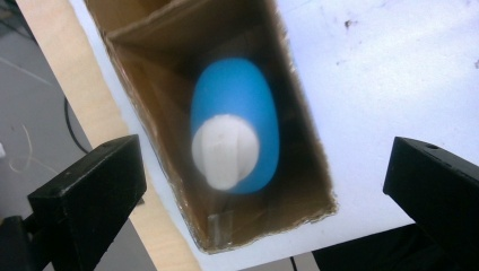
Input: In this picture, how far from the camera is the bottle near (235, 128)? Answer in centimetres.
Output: ~11.2 cm
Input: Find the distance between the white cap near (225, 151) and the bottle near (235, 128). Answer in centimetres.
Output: ~1.2 cm
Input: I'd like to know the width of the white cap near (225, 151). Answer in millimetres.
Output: ~31 mm
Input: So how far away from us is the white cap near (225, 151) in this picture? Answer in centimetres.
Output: ~10.9 cm
